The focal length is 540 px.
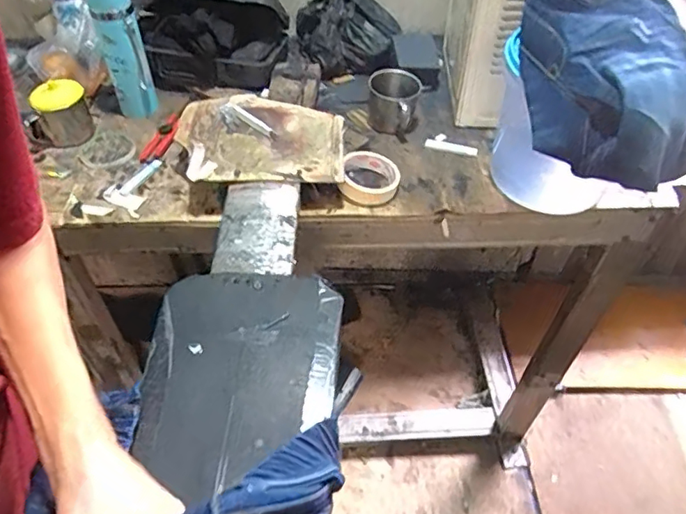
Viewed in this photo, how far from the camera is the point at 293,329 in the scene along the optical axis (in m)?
0.58

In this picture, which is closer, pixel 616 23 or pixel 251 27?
pixel 616 23

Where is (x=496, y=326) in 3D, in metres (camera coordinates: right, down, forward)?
(0.435, 0.198, 1.553)

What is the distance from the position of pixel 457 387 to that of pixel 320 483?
44.59 inches

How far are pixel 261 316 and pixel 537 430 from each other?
1.13 metres

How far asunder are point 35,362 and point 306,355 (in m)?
0.26

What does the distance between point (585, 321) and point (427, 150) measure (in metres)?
0.50

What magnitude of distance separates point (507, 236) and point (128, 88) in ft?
2.15

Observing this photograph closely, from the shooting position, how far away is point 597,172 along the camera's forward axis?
0.62 meters

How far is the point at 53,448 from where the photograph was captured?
0.36 m

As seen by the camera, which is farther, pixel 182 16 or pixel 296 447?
pixel 182 16

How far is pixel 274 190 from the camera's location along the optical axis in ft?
2.37

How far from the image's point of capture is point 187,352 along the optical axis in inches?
22.09

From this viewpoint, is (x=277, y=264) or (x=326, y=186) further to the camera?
(x=326, y=186)

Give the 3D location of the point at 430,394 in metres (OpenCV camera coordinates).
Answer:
(0.240, 0.377, 1.498)

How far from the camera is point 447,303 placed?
5.390ft

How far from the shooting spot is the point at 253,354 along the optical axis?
56.0 cm

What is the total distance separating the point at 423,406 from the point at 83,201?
1028 millimetres

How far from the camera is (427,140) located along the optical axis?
88.4 centimetres

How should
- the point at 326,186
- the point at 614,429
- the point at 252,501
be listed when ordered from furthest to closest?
the point at 614,429
the point at 326,186
the point at 252,501

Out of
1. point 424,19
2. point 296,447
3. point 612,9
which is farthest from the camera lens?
point 424,19

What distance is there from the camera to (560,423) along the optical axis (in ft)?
4.82

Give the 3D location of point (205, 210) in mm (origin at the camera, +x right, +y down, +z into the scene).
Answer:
(-199, -67, 779)
